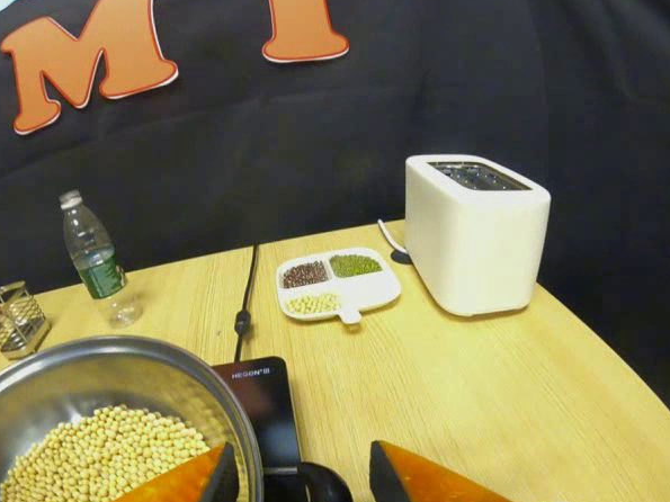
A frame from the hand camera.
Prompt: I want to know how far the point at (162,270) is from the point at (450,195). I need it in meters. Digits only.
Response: 0.501

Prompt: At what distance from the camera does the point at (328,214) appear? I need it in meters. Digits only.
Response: 0.717

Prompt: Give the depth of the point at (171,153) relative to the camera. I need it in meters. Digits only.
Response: 0.585

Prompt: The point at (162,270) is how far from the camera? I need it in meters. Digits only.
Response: 0.589

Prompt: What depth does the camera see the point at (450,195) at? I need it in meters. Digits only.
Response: 0.328

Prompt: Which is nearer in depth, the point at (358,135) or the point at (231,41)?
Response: point at (231,41)

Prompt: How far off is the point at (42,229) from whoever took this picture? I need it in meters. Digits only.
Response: 0.574

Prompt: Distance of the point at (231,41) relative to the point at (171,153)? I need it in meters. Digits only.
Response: 0.262

